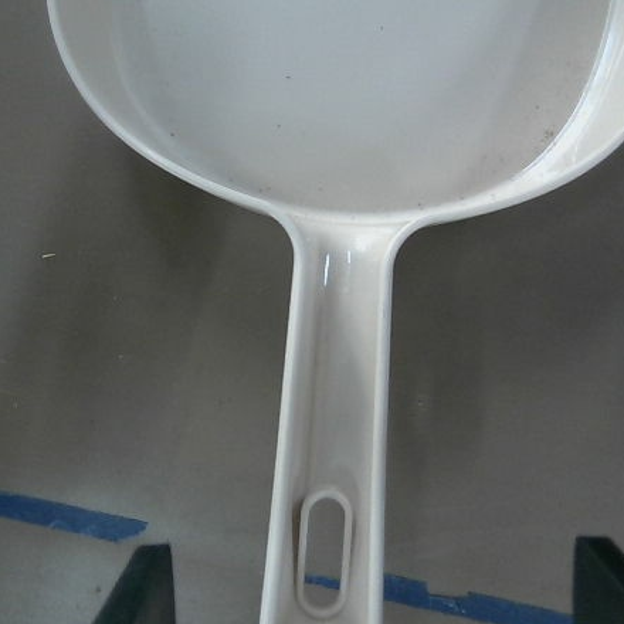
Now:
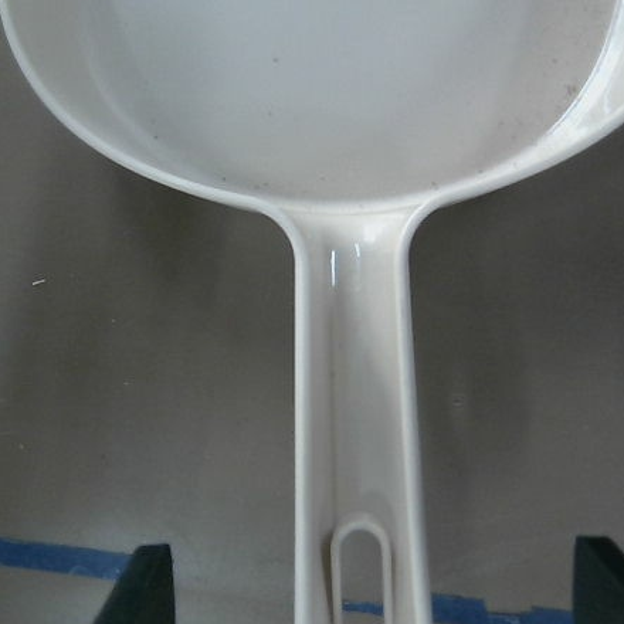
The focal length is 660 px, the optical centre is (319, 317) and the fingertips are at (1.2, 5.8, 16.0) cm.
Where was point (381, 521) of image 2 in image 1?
[347, 494]
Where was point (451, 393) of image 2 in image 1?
[416, 394]
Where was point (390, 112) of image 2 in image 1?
[388, 136]
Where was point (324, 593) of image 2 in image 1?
[291, 552]
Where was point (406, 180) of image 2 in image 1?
[395, 199]
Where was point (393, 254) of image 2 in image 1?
[380, 264]
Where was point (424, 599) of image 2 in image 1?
[378, 563]
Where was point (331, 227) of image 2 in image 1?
[326, 234]
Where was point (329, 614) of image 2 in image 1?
[294, 571]
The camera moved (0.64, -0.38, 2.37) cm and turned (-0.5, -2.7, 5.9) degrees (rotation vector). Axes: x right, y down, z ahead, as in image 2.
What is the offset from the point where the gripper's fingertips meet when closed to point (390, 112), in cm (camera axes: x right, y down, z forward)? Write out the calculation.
Same point in image 1: (388, 136)
Lens distortion: small, but there's too little parallax to triangulate reliably
Depth by eye ≈ 23.6 cm
Right of the camera = (x − centre x) × depth / focal length = (390 − 319) × 23.6 / 660 = 2.5 cm
Down from the camera = (y − centre y) × depth / focal length = (112 − 317) × 23.6 / 660 = -7.3 cm
Offset = (right, down, depth) − fingertips = (2.5, -7.3, 23.6) − (1.2, 5.8, 16.0) = (1.3, -13.1, 7.6) cm
Between the fingers? no
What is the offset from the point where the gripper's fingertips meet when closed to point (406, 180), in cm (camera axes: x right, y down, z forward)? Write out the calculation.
Same point in image 1: (395, 199)
Lens distortion: small
Corrected for the turn = (395, 199) rotated by (0.5, 2.7, -5.9) degrees = (414, 183)
Disparity in x = 414 − 406 = 8 px, too small to triangulate
Depth by eye ≈ 23.5 cm
Right of the camera = (x − centre x) × depth / focal length = (406 − 319) × 23.5 / 660 = 3.1 cm
Down from the camera = (y − centre y) × depth / focal length = (180 − 317) × 23.5 / 660 = -4.9 cm
Offset = (right, down, depth) − fingertips = (3.1, -4.9, 23.5) − (1.2, 5.8, 16.0) = (1.9, -10.7, 7.5) cm
Between the fingers? no
